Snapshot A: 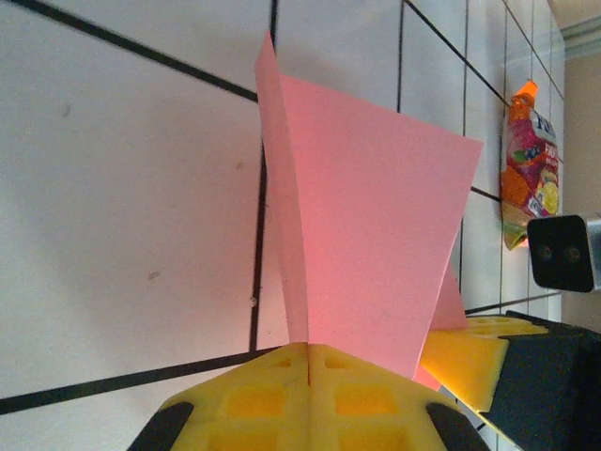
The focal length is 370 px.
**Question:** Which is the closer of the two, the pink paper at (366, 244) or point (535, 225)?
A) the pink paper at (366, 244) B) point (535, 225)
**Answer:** A

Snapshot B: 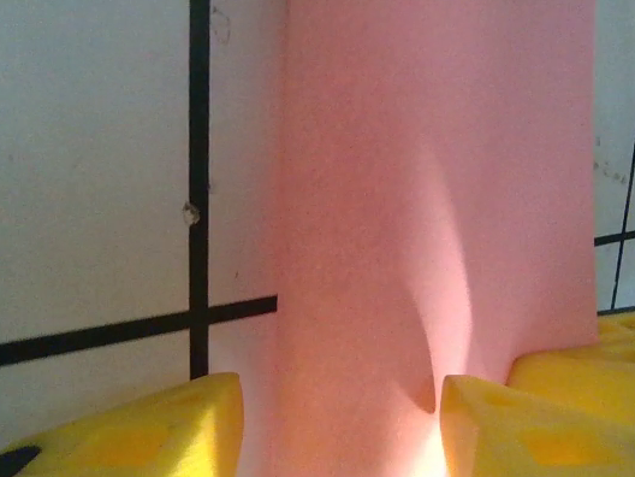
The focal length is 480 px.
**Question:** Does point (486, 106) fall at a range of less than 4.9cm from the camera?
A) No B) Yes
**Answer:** A

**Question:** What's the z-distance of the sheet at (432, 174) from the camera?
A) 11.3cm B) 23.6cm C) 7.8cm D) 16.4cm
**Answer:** A

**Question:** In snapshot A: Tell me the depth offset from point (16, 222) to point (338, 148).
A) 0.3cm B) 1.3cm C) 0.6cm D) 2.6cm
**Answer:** D

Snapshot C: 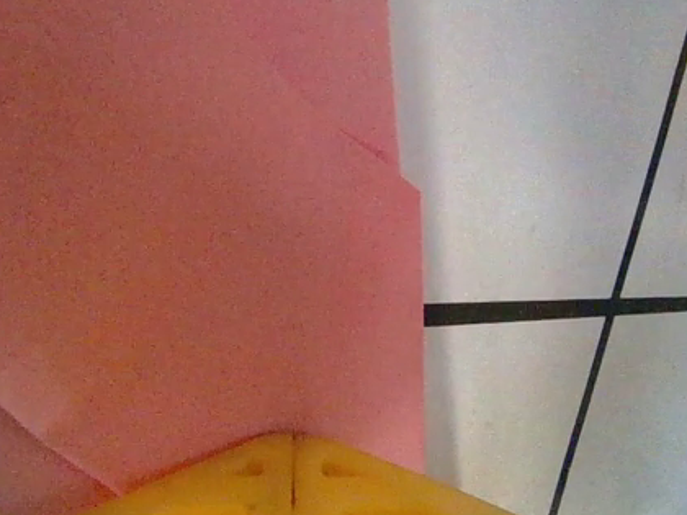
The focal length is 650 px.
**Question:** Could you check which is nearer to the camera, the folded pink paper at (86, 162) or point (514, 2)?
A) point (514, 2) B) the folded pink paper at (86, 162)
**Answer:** B

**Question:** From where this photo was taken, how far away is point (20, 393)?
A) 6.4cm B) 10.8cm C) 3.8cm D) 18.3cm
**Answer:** A

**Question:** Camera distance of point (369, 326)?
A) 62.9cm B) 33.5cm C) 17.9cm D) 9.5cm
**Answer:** D

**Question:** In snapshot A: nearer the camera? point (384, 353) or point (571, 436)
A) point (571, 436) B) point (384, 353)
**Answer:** B

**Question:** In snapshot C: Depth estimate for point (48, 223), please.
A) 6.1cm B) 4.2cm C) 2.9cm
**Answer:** A

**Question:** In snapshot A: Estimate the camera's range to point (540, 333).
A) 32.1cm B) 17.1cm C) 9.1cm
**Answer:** B

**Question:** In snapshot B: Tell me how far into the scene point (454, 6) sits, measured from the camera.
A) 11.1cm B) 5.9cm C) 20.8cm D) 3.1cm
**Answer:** A

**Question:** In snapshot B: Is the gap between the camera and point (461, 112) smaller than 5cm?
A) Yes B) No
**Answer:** B

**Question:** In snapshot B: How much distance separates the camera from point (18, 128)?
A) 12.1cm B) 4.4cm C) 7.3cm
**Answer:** C

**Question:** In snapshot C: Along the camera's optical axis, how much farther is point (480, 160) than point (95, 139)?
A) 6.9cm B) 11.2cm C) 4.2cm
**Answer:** C

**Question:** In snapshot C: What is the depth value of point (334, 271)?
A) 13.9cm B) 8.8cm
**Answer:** B

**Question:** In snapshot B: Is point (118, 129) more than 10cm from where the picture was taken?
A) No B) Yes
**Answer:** A

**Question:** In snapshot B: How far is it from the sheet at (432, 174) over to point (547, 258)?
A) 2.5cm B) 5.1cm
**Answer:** B

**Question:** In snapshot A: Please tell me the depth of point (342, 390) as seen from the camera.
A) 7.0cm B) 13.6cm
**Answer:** A

